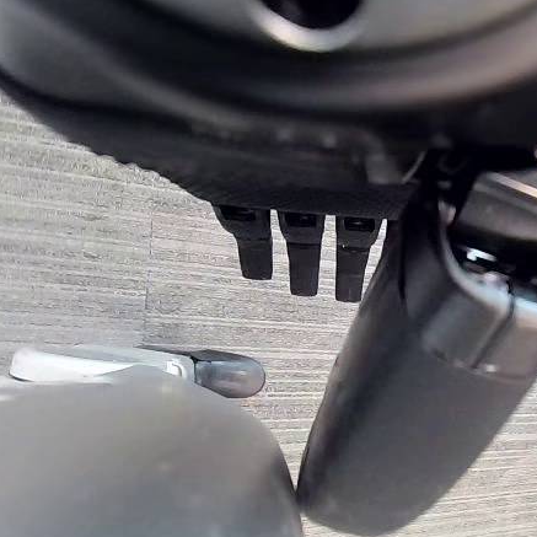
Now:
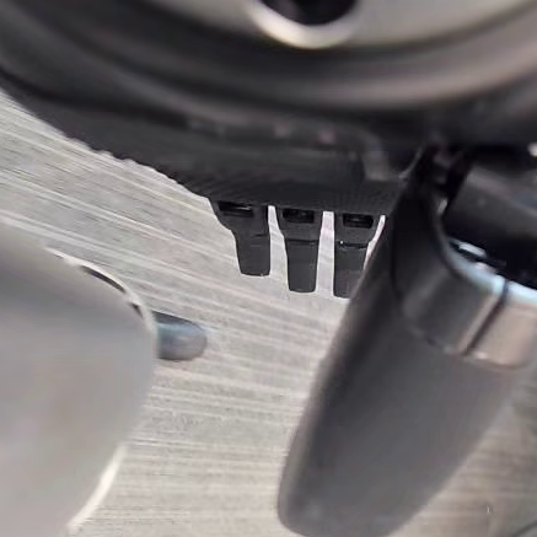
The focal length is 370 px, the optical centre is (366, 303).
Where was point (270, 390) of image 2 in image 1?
hidden
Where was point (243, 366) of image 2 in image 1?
hidden
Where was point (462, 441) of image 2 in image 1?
on the gripper
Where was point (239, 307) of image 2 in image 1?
hidden
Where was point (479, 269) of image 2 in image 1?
moved
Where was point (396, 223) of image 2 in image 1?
on the gripper
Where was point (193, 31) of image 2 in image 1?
on the gripper
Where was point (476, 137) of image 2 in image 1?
on the gripper
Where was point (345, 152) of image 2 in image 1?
on the gripper
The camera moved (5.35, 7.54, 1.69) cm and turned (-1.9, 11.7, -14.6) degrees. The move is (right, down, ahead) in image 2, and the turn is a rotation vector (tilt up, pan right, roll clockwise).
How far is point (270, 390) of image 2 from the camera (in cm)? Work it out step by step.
Match in image 1: hidden, so can't triangulate
Depth ≈ 65.7 cm
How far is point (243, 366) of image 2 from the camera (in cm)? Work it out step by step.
Match in image 1: hidden, so can't triangulate
Depth ≈ 63.2 cm
